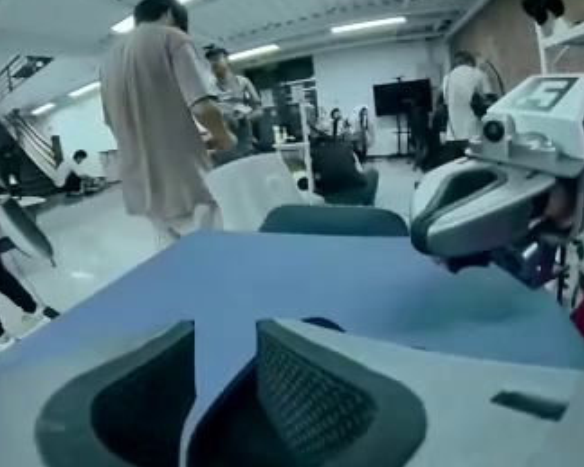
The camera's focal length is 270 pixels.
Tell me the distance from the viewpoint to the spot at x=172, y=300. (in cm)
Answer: 37.1 cm
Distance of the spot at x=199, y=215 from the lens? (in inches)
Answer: 36.7 in
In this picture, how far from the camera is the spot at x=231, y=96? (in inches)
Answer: 83.0 in
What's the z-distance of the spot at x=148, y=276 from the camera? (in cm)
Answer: 42.4 cm
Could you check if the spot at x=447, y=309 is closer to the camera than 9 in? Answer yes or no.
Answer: No
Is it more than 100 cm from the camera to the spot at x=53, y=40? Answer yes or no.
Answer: Yes
